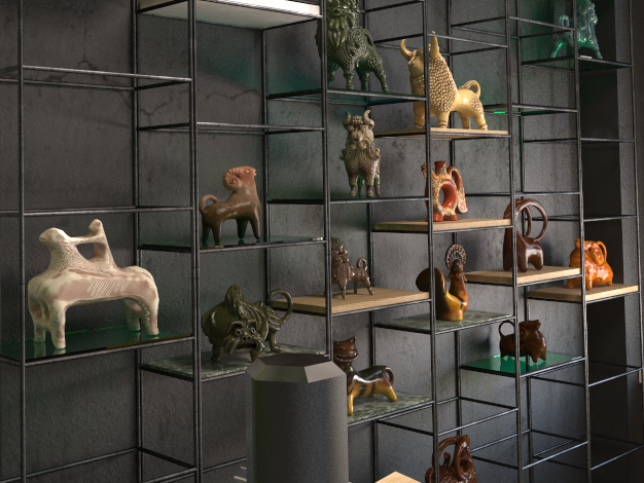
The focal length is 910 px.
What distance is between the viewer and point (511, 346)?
3739 mm

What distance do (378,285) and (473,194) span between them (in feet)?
1.87

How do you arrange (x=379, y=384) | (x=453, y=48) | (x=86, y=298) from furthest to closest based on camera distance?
(x=453, y=48)
(x=379, y=384)
(x=86, y=298)

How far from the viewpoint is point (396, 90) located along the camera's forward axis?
3362mm

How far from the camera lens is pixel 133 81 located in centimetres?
252

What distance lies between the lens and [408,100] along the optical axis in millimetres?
3102

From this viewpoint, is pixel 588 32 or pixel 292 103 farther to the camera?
pixel 588 32

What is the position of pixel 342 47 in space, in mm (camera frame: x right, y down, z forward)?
(65, -616, 2856)

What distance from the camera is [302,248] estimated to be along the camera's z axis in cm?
304

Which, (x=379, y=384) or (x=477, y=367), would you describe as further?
(x=477, y=367)

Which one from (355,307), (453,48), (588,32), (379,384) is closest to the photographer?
(355,307)

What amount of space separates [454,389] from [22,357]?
2.03 metres

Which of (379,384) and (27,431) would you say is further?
(379,384)

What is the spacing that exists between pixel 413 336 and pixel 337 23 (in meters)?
1.25

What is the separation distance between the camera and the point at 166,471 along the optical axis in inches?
105

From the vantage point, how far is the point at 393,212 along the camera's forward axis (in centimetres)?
337

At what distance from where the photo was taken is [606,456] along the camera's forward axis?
173 inches

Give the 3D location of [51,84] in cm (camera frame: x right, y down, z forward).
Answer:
(-71, -41, 234)

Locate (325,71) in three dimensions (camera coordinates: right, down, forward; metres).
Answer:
(0.01, -0.51, 2.70)

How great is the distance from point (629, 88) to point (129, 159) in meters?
2.68

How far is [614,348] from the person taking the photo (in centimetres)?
432

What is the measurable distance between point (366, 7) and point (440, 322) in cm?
115

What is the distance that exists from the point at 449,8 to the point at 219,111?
126 cm
